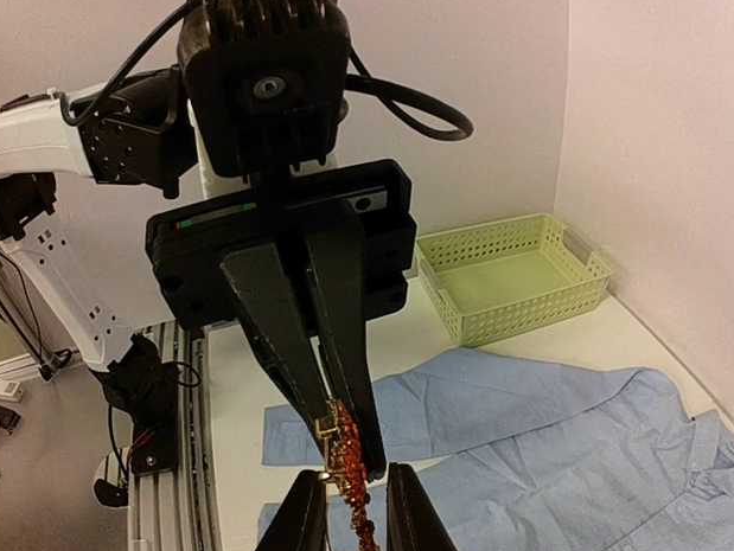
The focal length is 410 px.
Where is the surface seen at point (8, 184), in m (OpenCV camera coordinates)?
(-0.340, -0.089, 0.277)

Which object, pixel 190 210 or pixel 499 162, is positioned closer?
pixel 190 210

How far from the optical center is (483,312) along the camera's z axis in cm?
54.9

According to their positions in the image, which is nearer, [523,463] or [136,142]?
[136,142]

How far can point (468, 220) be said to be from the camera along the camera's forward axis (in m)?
0.751

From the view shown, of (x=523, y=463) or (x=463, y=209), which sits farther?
(x=463, y=209)

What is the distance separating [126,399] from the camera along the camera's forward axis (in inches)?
17.08

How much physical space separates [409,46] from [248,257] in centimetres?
53.5

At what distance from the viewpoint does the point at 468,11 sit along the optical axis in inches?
20.42

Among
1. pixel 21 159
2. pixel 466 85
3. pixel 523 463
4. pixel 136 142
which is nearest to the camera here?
pixel 136 142

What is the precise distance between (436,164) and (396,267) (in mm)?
528

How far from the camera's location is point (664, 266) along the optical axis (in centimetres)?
53.8

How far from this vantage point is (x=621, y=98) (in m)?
0.526

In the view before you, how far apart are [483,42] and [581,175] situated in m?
0.311

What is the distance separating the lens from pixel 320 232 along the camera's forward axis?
13.0 cm

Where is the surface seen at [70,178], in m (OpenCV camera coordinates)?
(-0.442, -0.147, 0.486)

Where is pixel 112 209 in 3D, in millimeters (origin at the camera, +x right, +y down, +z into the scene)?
(-390, -103, 537)

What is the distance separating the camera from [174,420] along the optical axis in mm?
515

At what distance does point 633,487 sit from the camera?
0.376 metres

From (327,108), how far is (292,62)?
0.055 ft

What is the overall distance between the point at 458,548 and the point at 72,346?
2.353 feet

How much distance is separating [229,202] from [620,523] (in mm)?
508

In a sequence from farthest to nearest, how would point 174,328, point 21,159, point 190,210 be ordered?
point 174,328 → point 21,159 → point 190,210
